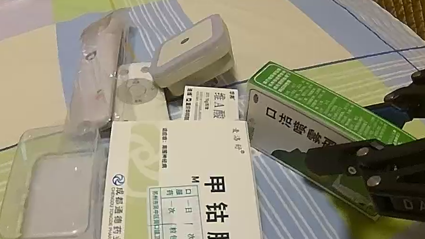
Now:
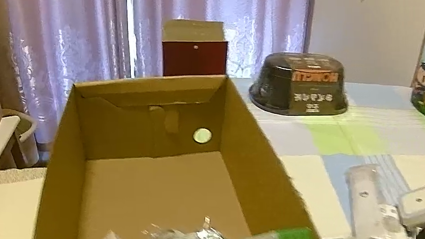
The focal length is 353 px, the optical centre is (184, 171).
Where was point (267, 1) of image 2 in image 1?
out of view
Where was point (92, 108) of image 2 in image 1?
out of view
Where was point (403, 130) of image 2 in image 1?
out of view
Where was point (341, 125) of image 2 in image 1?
out of view
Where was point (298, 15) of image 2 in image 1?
out of view
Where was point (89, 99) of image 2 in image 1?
out of view
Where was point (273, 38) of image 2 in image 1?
out of view
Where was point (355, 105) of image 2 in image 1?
out of view
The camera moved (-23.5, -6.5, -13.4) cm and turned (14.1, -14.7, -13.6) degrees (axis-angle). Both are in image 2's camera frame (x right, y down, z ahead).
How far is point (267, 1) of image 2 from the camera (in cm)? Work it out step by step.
In image 1: out of view, so can't triangulate
Estimated depth ≈ 141.1 cm
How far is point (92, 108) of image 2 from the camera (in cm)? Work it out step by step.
In image 1: out of view, so can't triangulate
Estimated depth ≈ 46.6 cm
